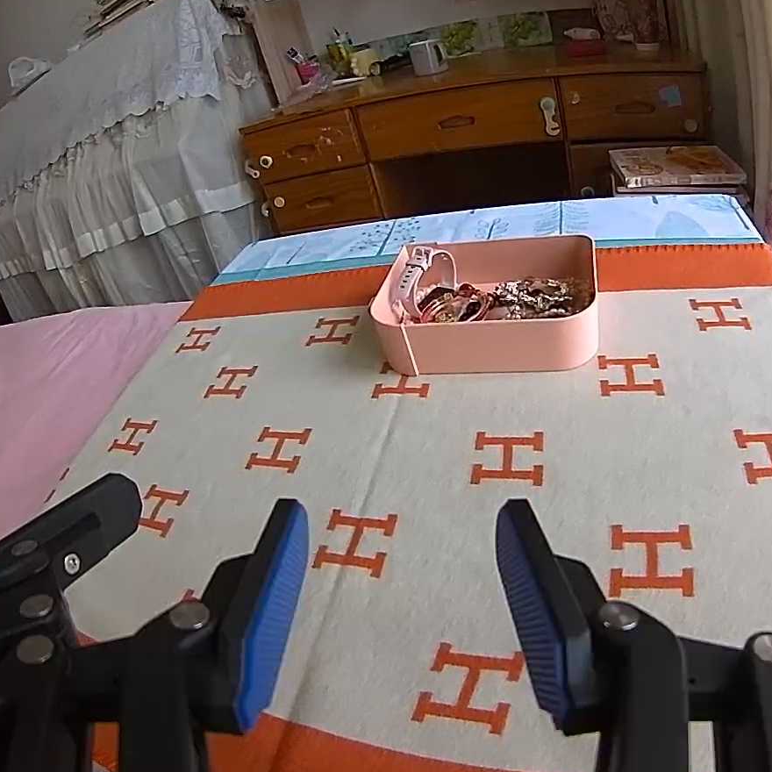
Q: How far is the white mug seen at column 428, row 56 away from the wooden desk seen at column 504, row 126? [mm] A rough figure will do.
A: About 287mm apart.
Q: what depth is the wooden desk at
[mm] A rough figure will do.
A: 1125mm from the camera.
